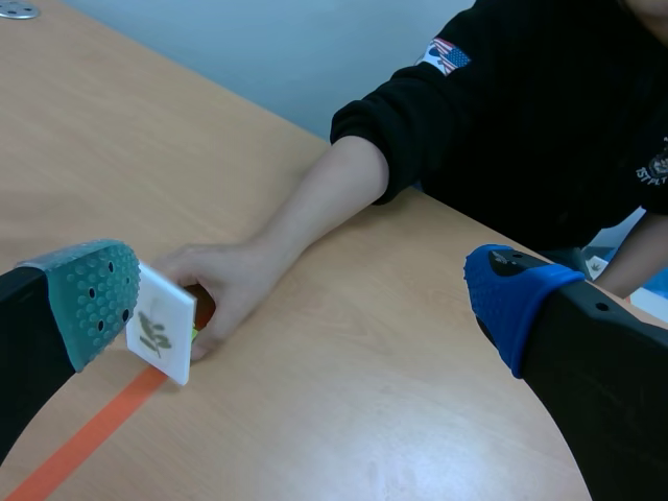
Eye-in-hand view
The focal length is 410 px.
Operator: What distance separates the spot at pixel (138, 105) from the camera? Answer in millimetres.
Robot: 599 mm
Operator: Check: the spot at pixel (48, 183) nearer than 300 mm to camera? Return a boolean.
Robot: false
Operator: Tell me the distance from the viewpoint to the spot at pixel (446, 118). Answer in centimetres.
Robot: 51.6 cm
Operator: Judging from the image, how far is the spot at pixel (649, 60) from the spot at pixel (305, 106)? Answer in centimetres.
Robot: 78.8 cm
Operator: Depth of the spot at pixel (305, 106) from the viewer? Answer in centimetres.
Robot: 110.3 cm
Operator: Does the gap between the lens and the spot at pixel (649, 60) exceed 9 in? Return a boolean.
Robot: true
